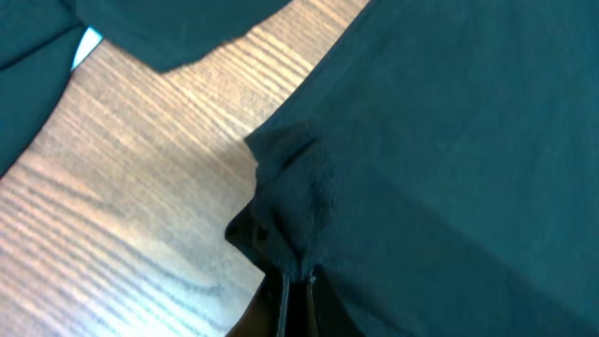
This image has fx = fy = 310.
The camera sees pixel [445, 76] at a depth of 22.3 cm.
As the crow flies, pixel [138, 256] to pixel [445, 76] is 24.8 cm.
Pixel [138, 256] sits 19.7 cm from the camera.
Out of pixel [60, 221] and pixel [335, 301], the one further from the camera is pixel [60, 221].
From the viewpoint of this photo, pixel [270, 45] is 22.1 cm away.
In camera coordinates, pixel [435, 241] has a depth of 20.9 cm.
Looking through the camera, pixel [31, 283] is about 18.9 cm away.
In the real scene, pixel [335, 301] and pixel [270, 45] are separated by 19.7 cm, point to point.
